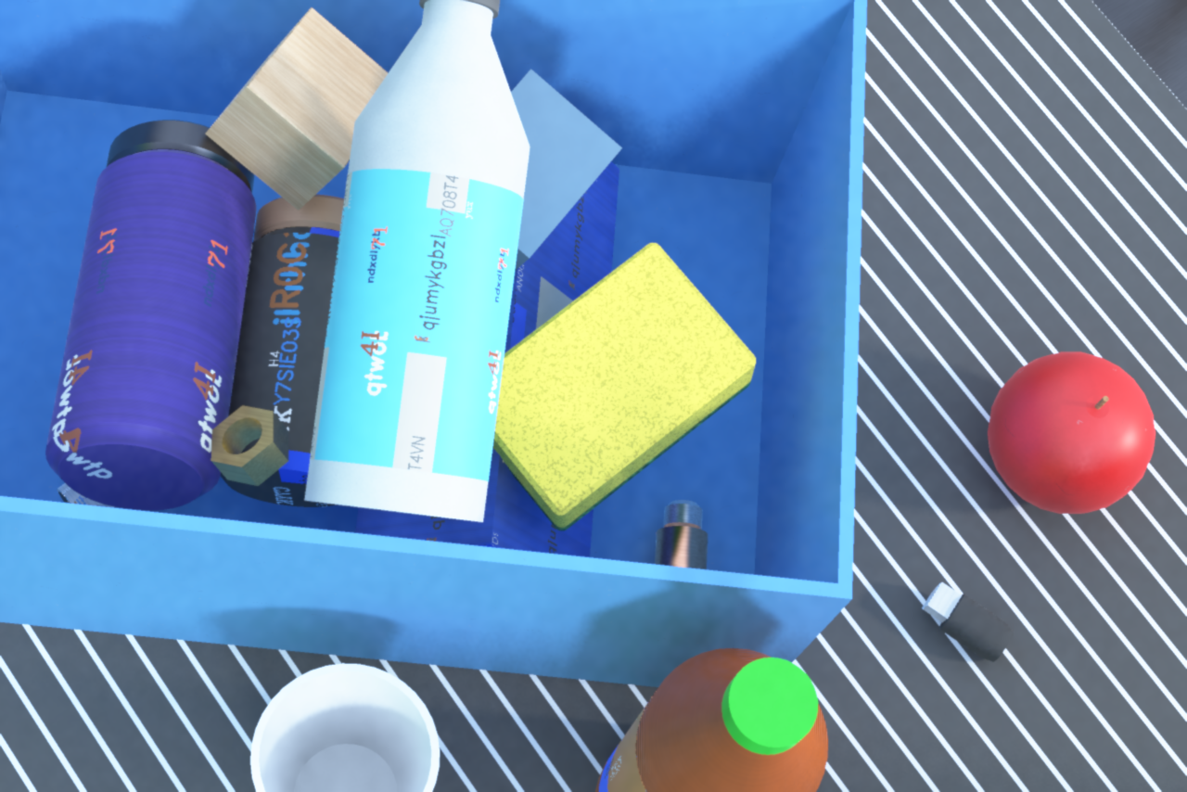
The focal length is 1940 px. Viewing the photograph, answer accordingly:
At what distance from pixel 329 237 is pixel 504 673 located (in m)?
0.207

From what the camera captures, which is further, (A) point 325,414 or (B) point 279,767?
(B) point 279,767

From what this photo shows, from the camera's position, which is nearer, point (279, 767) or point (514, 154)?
point (514, 154)

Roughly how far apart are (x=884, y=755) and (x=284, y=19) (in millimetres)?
417

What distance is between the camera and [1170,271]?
0.963 meters

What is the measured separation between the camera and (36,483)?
853 millimetres

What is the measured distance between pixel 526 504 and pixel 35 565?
19.3cm

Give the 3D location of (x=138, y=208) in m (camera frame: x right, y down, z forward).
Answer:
(-0.180, -0.074, 0.765)

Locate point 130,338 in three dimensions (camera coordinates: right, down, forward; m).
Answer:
(-0.176, -0.022, 0.734)

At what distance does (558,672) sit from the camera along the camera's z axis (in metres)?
0.845

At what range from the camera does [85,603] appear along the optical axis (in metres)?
0.791

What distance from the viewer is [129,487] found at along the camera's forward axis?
2.450 feet

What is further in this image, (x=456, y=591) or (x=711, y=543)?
(x=711, y=543)

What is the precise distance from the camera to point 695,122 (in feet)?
2.952

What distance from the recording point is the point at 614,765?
777 mm

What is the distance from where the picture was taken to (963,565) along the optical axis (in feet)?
2.934

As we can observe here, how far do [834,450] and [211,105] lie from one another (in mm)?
364
